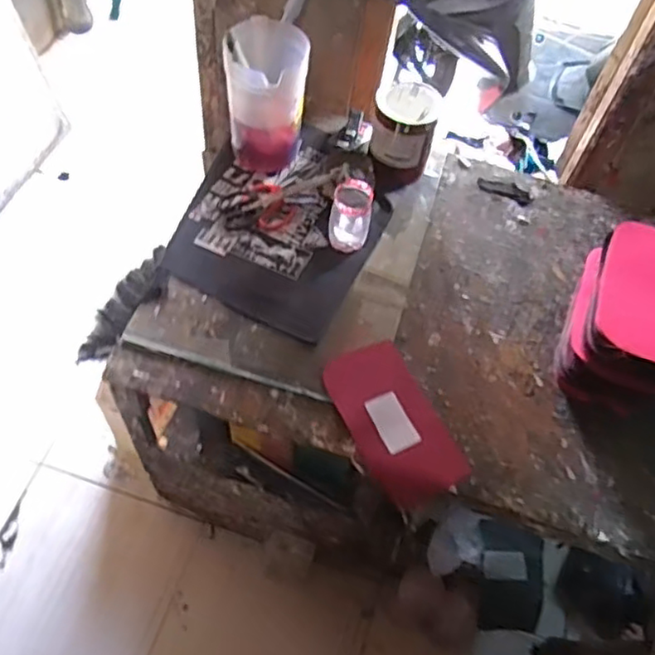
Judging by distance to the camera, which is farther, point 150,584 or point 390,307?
point 150,584

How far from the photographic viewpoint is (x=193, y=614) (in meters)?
1.325

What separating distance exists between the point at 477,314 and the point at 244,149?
0.480 metres

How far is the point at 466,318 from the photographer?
1014 millimetres

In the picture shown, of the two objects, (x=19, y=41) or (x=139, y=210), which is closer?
(x=19, y=41)

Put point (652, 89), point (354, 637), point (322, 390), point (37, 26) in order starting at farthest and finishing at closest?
point (37, 26)
point (354, 637)
point (652, 89)
point (322, 390)

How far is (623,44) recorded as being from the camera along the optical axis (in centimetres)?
112.3

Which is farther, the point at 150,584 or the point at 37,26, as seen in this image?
the point at 37,26

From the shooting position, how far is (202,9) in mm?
1178

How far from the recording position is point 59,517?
1400mm

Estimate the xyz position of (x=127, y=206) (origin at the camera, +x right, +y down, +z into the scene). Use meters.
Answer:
(-0.633, -0.384, 2.047)

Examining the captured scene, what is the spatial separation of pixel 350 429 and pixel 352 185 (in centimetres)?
37.5

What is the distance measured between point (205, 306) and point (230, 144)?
0.313 metres

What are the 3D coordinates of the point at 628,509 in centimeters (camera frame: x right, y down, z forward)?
(40.8, 24.7, 87.8)

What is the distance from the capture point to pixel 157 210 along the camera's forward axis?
210.0 centimetres

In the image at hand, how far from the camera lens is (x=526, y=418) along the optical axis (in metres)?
0.929

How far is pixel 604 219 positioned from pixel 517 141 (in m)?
0.293

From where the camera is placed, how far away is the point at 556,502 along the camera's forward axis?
86.2cm

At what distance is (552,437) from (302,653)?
0.714m

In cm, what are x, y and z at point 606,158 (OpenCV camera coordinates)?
(49.5, -29.9, 114.9)

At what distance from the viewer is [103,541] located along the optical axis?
1.389m

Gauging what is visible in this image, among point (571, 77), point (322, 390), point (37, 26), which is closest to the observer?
point (322, 390)

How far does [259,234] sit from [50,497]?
0.809m
